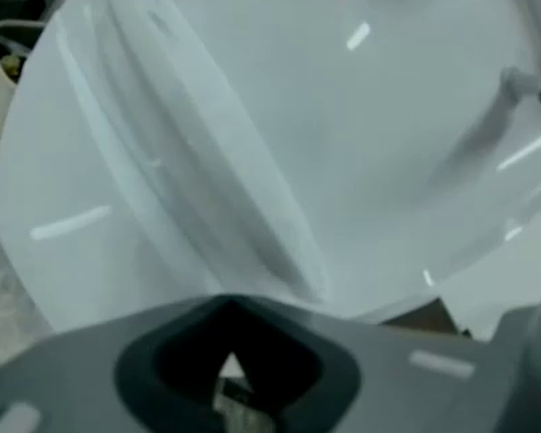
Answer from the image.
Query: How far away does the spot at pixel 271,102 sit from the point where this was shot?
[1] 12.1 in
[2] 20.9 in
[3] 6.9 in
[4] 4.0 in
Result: [4]
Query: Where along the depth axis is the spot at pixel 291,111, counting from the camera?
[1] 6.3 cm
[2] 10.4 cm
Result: [2]
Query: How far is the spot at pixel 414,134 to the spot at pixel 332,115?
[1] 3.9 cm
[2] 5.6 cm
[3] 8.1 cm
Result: [2]
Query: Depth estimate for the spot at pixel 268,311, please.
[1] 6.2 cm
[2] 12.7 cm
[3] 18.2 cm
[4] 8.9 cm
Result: [4]
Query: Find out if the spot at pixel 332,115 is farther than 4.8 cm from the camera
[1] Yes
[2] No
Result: [1]
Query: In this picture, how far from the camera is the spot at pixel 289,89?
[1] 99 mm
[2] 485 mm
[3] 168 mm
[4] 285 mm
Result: [1]
